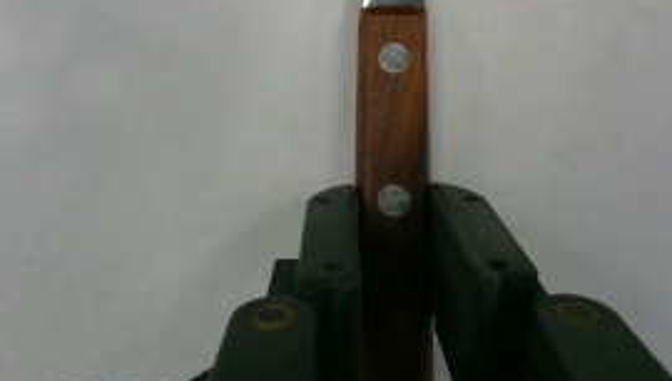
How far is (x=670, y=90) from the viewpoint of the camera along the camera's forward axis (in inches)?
4.24

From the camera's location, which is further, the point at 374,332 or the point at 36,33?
the point at 36,33

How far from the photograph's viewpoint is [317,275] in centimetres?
6.9

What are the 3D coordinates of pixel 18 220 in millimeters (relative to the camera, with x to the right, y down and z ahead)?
(-66, 6, 113)

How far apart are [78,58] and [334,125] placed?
56 millimetres

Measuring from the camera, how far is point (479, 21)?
0.11 meters

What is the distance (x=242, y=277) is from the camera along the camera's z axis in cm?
11.1

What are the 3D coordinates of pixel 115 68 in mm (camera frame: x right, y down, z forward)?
(-46, -25, 114)

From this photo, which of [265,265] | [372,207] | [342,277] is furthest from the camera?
[265,265]

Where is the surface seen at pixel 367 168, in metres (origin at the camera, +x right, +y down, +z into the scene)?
(0.005, -0.004, 0.091)

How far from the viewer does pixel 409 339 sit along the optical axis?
8.7 cm

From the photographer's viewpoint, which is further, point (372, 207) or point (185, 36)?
point (185, 36)

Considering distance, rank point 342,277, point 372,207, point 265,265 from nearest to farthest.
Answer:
point 342,277
point 372,207
point 265,265

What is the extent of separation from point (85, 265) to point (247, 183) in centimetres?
3.8

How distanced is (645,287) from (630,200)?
0.70 inches

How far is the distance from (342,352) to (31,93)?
8.9 cm

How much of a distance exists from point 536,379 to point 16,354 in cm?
10.3

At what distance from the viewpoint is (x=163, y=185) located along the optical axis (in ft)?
0.37

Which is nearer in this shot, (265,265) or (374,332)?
(374,332)

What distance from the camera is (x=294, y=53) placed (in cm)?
11.2

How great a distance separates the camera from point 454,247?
7.8 cm

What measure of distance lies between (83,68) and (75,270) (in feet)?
0.14

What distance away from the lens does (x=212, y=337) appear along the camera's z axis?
0.363ft
